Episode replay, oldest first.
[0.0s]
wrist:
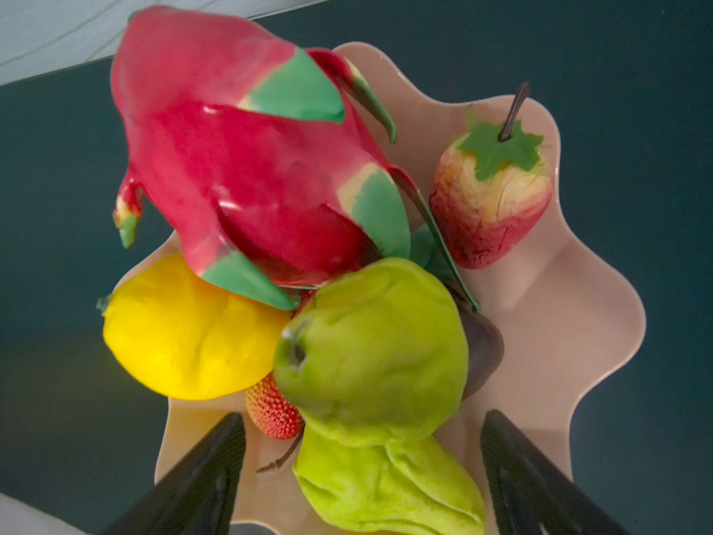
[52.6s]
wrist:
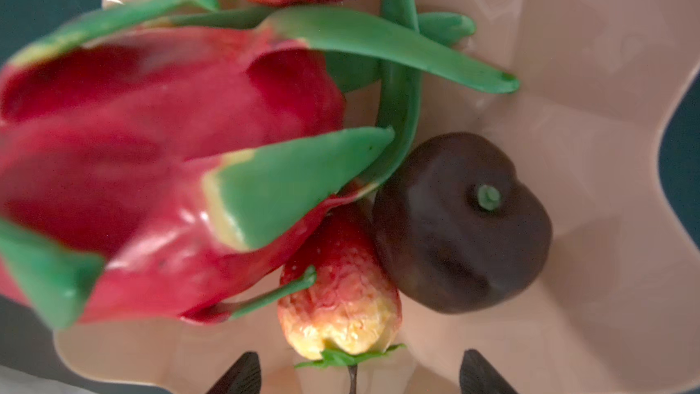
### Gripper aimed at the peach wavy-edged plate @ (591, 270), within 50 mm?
No.

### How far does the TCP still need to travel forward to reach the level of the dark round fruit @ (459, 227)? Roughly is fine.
15 mm.

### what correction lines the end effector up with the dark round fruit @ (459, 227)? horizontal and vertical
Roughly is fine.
35 mm right, 43 mm up.

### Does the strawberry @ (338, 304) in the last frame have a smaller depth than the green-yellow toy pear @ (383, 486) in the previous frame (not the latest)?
Yes.

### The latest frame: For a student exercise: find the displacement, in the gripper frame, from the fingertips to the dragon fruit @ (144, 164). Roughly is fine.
48 mm left, 68 mm up, 1 mm forward.

